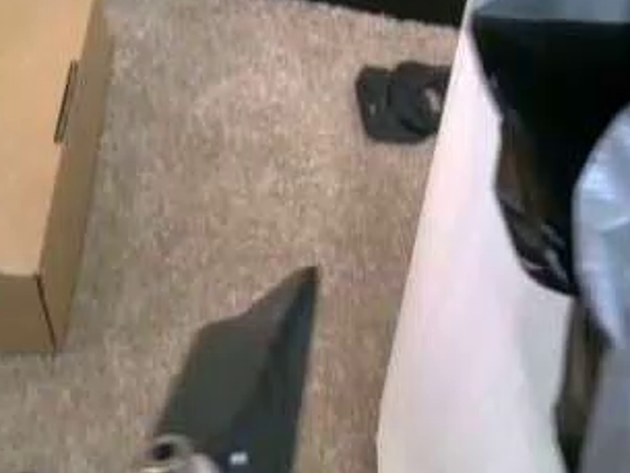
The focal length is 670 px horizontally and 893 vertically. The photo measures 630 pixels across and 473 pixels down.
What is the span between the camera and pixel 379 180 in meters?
0.479

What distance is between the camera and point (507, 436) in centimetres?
22.2

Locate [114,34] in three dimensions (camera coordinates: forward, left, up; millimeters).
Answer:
(516, 141, 108)

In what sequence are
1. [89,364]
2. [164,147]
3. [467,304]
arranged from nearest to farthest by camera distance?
1. [467,304]
2. [89,364]
3. [164,147]

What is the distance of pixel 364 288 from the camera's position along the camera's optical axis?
433mm

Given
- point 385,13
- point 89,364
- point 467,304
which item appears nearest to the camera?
point 467,304

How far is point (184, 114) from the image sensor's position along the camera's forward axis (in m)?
0.487

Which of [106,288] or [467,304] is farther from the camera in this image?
[106,288]

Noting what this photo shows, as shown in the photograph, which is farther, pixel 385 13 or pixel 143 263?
pixel 385 13

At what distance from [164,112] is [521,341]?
1.110ft

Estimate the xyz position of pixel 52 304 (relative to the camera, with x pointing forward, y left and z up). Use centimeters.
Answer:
(37.0, 13.6, -2.8)

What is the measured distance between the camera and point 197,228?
44.0cm

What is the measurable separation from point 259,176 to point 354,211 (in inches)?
2.62

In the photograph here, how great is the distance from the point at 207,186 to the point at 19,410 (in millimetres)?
156

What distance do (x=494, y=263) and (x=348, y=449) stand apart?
0.619 ft

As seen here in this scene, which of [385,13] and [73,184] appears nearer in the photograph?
[73,184]

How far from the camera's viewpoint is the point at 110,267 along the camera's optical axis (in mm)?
418

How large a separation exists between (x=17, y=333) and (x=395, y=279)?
0.220 meters

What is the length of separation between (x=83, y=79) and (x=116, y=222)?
65 millimetres

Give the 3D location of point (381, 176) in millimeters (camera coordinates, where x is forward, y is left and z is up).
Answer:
(481, -49, 31)

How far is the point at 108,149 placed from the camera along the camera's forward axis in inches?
18.19

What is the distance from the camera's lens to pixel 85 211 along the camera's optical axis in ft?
1.406

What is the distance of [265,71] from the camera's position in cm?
51.7
